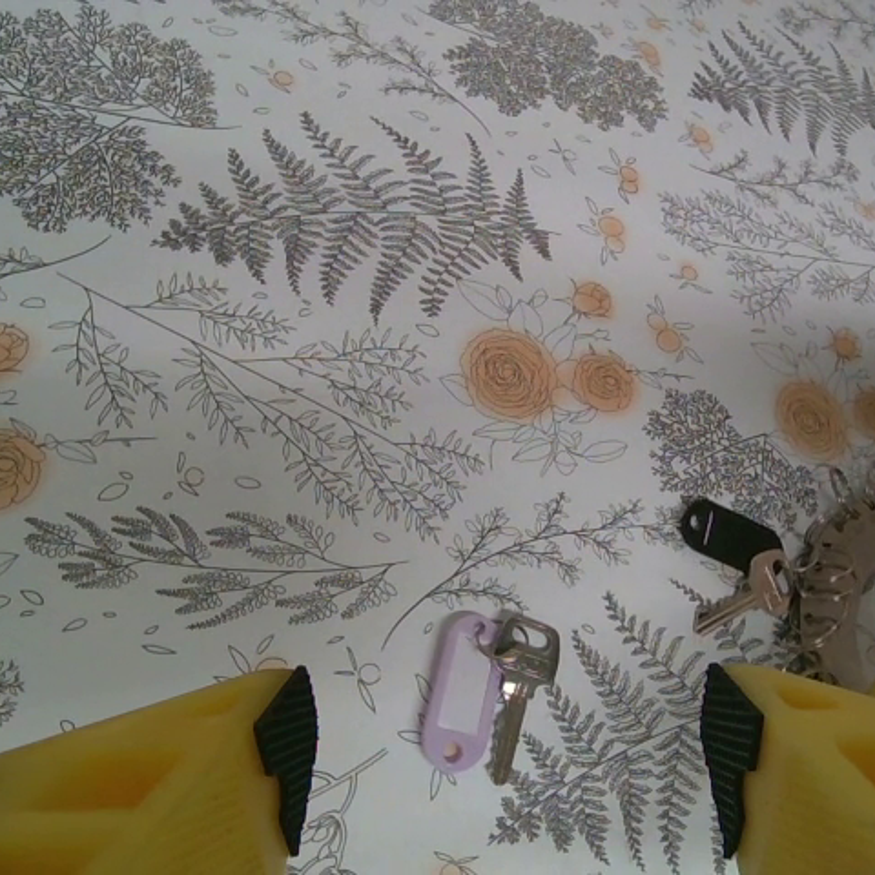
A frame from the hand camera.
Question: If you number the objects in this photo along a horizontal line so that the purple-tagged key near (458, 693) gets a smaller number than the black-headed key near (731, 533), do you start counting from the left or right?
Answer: Left

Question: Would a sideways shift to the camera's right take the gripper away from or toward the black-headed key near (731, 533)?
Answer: Toward

